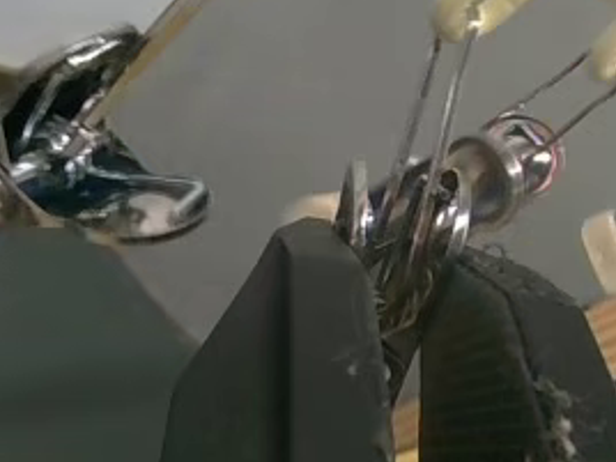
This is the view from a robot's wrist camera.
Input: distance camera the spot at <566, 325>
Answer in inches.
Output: About 3.1 in.
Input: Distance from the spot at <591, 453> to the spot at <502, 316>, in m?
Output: Approximately 0.017 m.
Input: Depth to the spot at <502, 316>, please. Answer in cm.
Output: About 8.0 cm from the camera.
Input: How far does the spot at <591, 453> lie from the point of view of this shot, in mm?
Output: 66 mm, roughly.
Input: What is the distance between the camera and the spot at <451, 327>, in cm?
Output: That's 8.7 cm.
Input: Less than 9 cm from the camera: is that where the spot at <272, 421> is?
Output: Yes.
